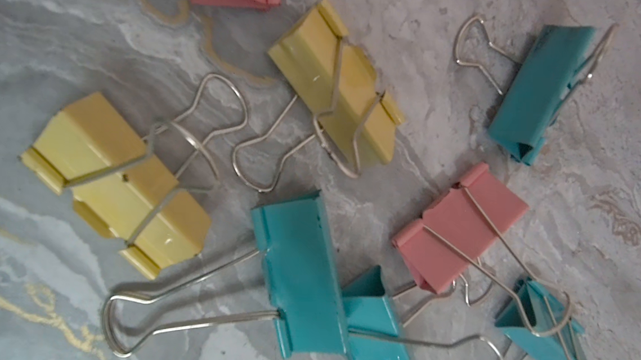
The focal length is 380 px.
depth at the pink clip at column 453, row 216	0.155m
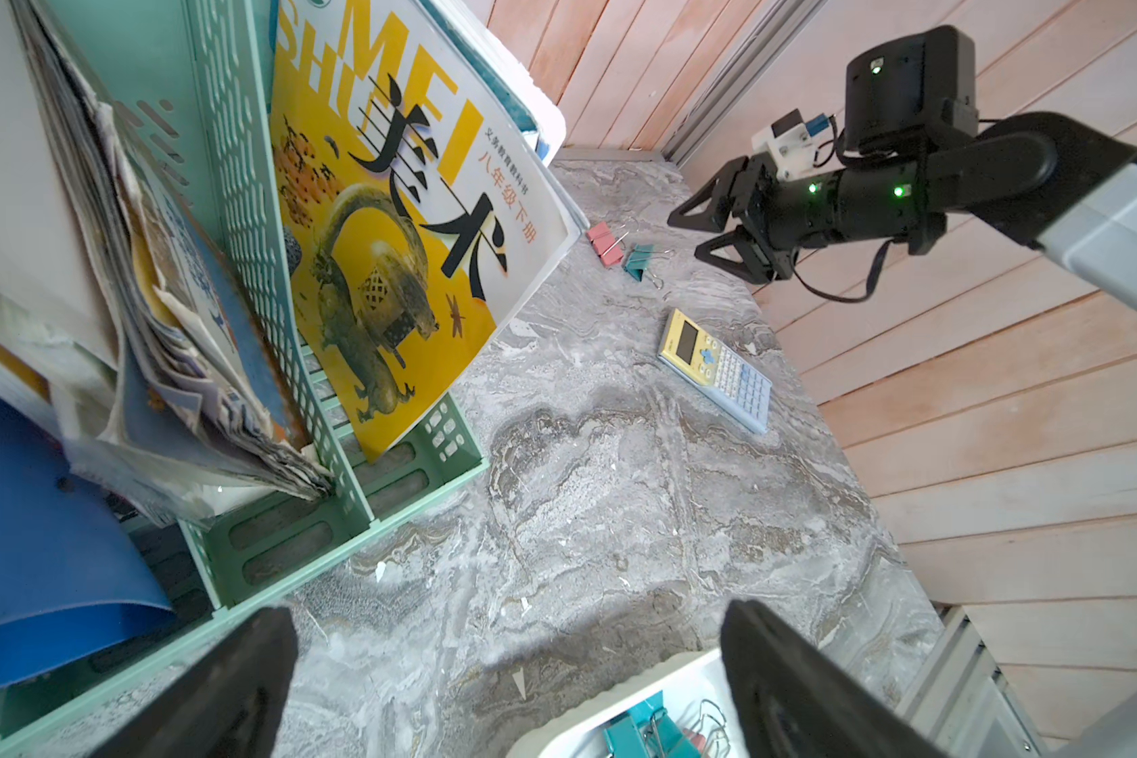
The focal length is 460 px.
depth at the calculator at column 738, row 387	0.558m
